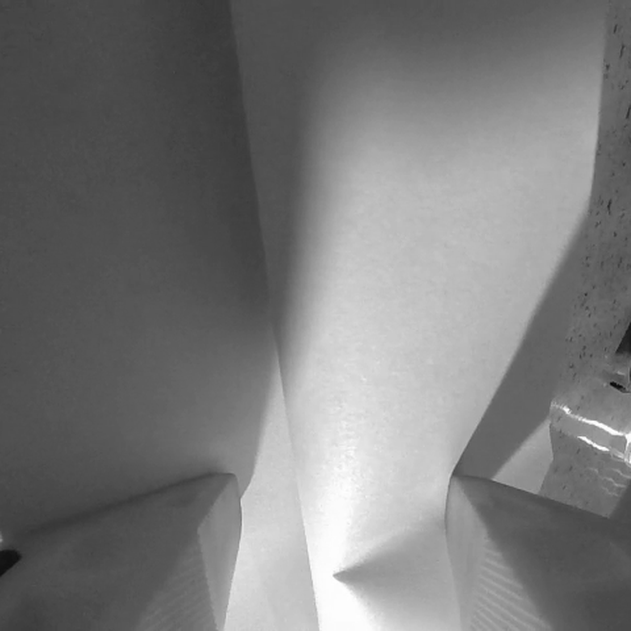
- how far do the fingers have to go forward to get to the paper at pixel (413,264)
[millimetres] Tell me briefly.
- It's 18 mm.
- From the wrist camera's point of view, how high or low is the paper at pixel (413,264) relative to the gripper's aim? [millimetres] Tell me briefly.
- Roughly 39 mm up.
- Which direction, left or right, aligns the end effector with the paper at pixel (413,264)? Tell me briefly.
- Pretty sure it's right.
